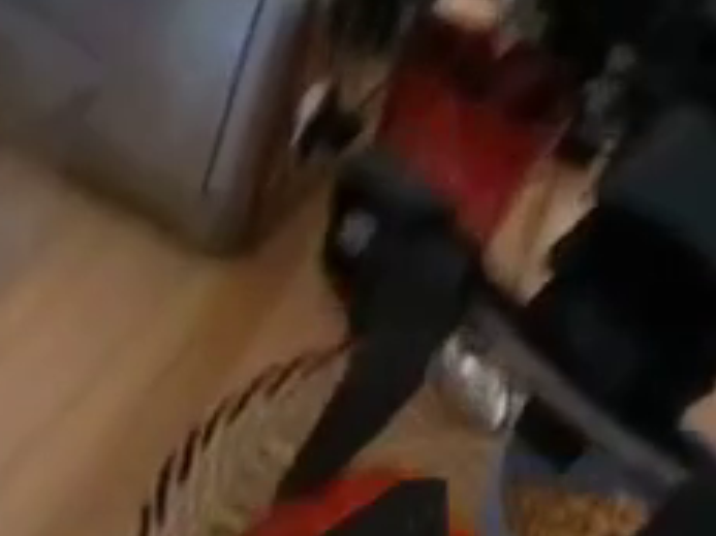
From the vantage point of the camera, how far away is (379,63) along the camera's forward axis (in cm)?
62.8

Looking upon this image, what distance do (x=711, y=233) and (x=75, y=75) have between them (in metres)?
0.38

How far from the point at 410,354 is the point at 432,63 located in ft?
0.84

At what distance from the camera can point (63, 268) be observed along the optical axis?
0.52 meters

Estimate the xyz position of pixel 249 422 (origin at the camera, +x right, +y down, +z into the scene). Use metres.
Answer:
(-0.048, 0.072, 0.478)

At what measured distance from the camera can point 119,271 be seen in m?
0.53

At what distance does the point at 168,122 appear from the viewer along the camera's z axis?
531mm

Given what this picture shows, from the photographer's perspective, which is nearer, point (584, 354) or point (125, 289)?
point (584, 354)

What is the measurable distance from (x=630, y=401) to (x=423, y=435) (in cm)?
24.5

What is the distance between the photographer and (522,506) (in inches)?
16.53

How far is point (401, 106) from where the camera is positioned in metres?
0.50

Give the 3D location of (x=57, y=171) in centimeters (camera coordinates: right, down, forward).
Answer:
(-15.3, -4.9, 57.4)

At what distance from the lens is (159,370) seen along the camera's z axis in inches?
19.45

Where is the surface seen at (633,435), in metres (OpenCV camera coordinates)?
(0.077, 0.047, 0.270)

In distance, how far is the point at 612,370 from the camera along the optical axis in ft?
0.89

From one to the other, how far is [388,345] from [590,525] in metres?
0.20

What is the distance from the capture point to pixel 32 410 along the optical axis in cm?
45.5

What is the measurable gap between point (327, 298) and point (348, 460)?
308 millimetres

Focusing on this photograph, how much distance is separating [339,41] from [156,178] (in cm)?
11.7

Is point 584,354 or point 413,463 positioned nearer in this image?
point 584,354
